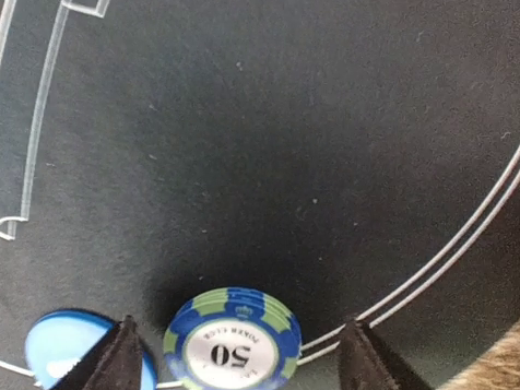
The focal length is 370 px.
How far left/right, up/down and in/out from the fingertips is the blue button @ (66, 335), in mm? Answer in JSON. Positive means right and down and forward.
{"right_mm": -56, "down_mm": 11, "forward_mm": 4}

